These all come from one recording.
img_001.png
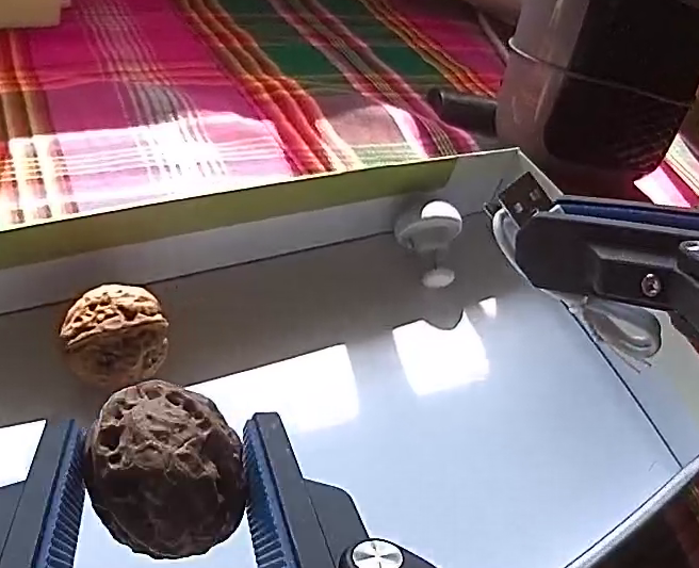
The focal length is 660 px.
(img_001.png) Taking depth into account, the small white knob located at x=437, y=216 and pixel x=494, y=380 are 0.06 m apart.
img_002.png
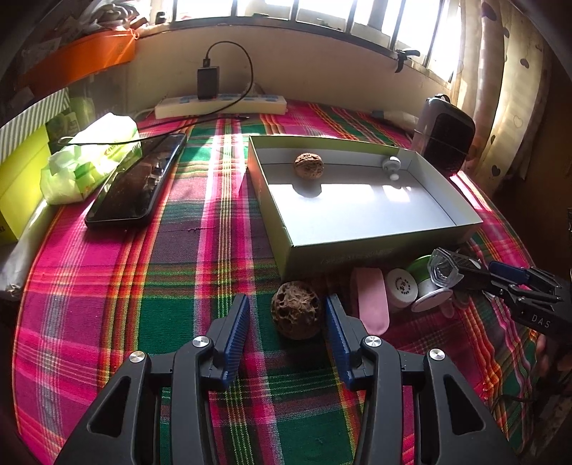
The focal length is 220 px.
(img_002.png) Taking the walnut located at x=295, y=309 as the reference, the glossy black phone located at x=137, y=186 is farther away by 0.07 m.
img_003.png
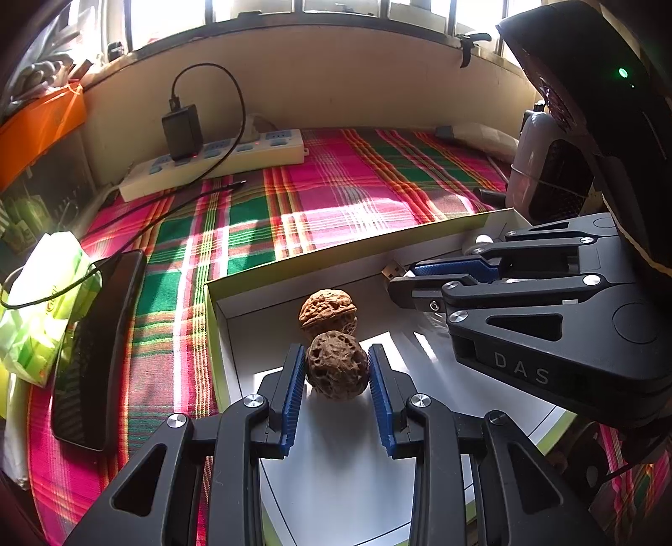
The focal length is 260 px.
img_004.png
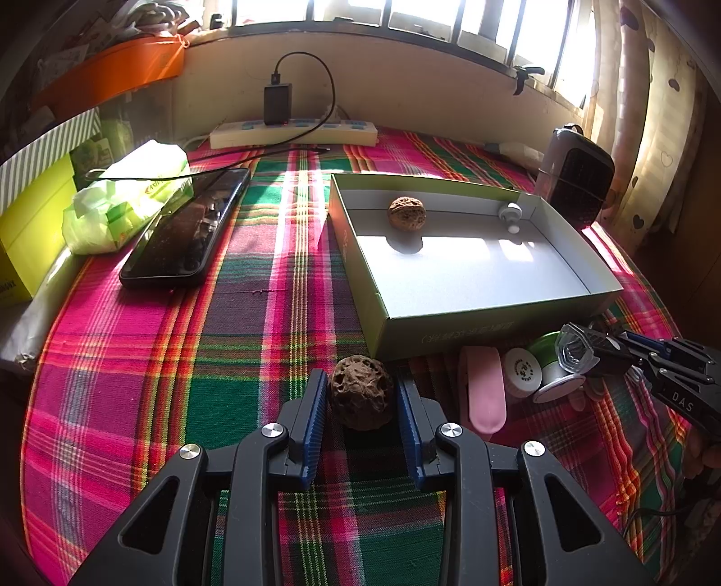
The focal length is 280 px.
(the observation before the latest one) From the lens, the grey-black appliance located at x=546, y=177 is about 0.18 m away.
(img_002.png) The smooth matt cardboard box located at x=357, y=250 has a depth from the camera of 0.14 m.
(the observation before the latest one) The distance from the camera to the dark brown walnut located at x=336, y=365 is 0.10 m.
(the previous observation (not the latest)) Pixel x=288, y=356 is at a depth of 0.11 m.
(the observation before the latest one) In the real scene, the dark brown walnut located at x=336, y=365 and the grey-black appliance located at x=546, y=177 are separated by 0.26 m, point to point.
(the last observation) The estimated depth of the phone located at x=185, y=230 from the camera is 0.18 m.
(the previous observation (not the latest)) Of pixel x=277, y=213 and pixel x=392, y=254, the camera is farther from pixel x=277, y=213.
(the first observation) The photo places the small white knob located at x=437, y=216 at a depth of 0.24 m.
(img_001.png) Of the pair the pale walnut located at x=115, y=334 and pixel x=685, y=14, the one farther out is pixel x=685, y=14.
